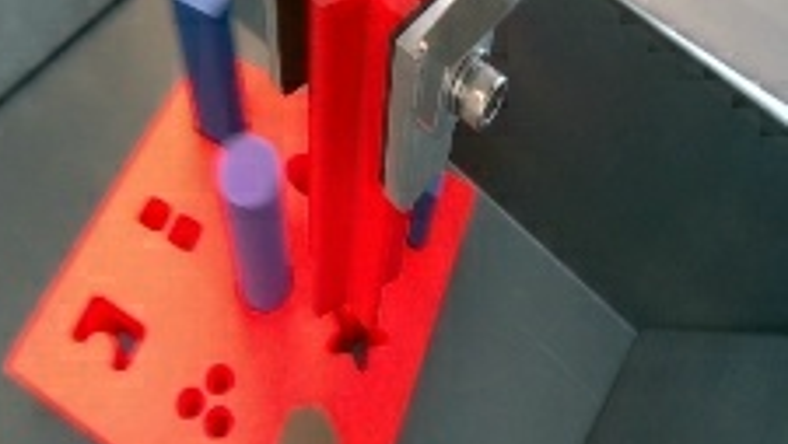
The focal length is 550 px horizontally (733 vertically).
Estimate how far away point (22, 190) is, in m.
0.440
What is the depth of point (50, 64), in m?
0.491
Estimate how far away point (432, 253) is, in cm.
37.3
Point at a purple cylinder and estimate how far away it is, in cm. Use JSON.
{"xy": [250, 180], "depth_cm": 27.3}
